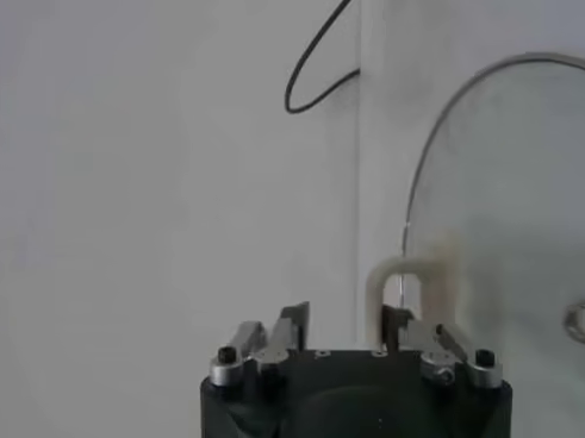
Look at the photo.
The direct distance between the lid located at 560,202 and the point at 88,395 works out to 600 millimeters.
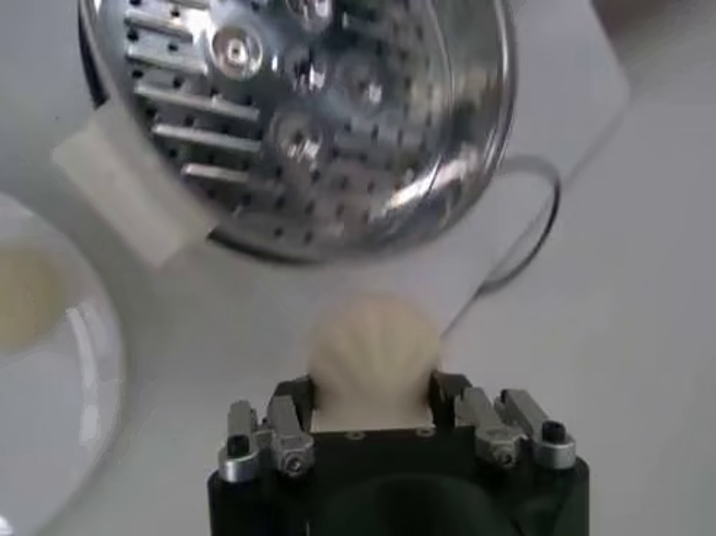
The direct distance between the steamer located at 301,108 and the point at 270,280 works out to 207 millimeters.
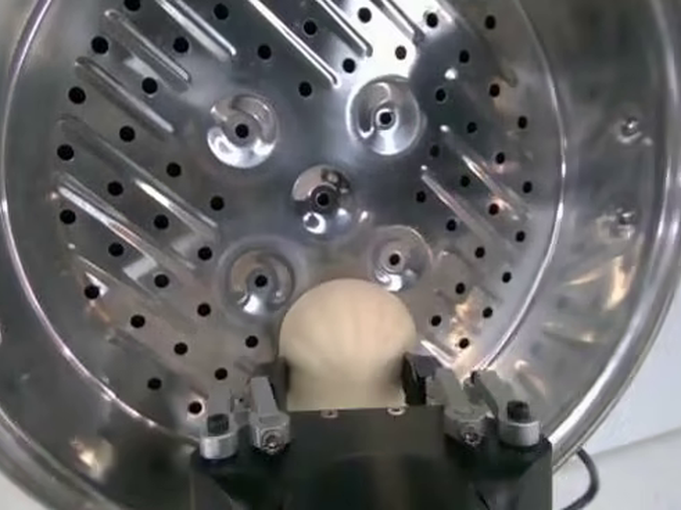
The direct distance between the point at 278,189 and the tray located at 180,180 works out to 46 millimeters.
